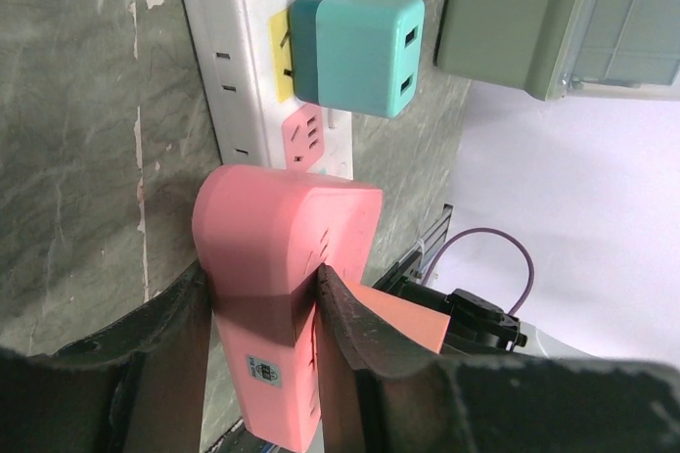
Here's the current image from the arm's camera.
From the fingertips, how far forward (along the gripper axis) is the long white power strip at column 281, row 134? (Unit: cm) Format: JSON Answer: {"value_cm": 6.3}
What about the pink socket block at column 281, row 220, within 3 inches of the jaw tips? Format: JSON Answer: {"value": true}
